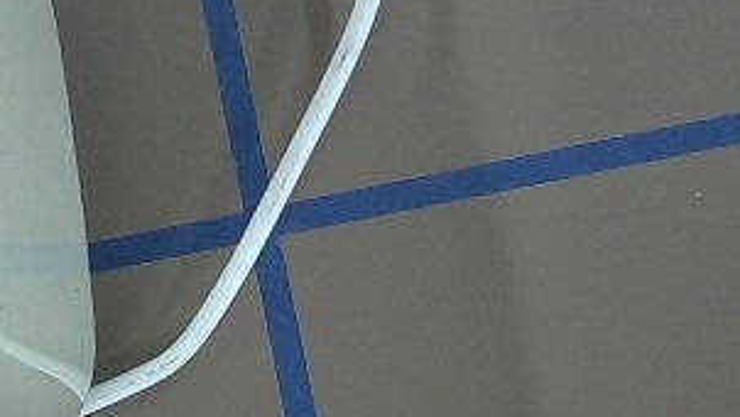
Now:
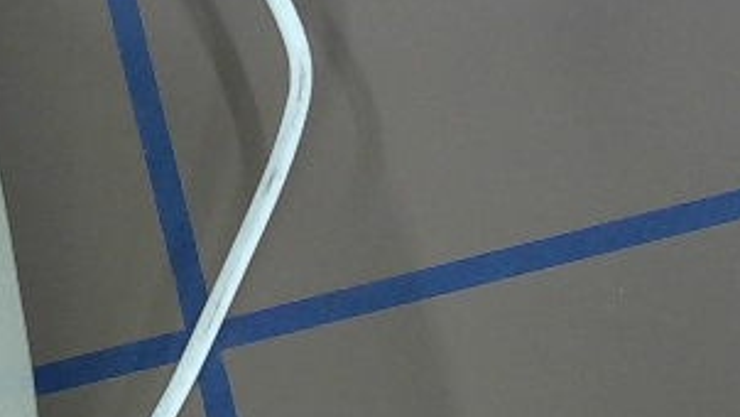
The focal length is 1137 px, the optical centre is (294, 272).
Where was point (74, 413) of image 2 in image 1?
[125, 294]
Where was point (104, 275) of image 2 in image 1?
[161, 153]
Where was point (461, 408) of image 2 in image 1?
[526, 307]
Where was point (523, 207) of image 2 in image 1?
[600, 102]
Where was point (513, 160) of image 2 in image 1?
[593, 52]
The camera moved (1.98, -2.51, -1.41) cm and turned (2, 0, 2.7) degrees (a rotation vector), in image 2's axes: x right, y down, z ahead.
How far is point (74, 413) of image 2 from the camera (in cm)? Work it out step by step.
In image 1: (125, 294)
Lens distortion: small
Without the rotation = (125, 294) rotated by (-2, 0, -2.7) degrees = (127, 342)
Shift in y = 342 - 413 = -71 px
Pixels from centre = 342 - 272 = 70 px
Depth = (focal length × move down - pixels from centre × move ahead) / shift = (1137 × (-2.51) - 70 × (-1.41)) / (-71) = (-2853.87 - (-98.7)) / (-71) = -2755.17 / (-71) = 38.8 cm
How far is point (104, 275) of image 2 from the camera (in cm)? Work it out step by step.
In image 1: (161, 153)
Lens distortion: small
Without the rotation = (161, 153) rotated by (-2, 0, -2.7) degrees = (157, 199)
Shift in y = 199 - 275 = -76 px
Pixels from centre = 199 - 272 = -73 px
Depth = (focal length × move down - pixels from centre × move ahead) / shift = (1137 × (-2.51) - (-73) × (-1.41)) / (-76) = (-2853.87 - 102.93) / (-76) = -2956.8 / (-76) = 38.9 cm
